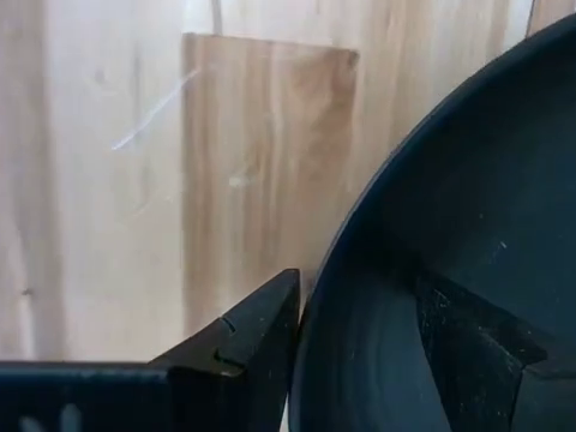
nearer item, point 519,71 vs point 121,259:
Point 519,71.
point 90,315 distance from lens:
4.8 inches.
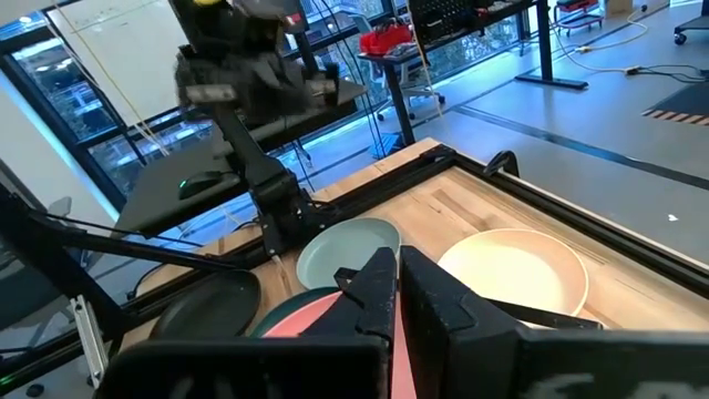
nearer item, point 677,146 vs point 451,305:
Point 451,305.
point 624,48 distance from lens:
131.6 inches.
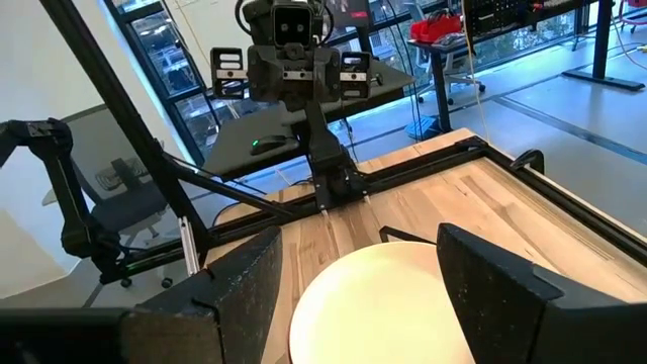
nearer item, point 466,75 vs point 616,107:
Point 616,107.
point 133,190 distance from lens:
91.8 inches.
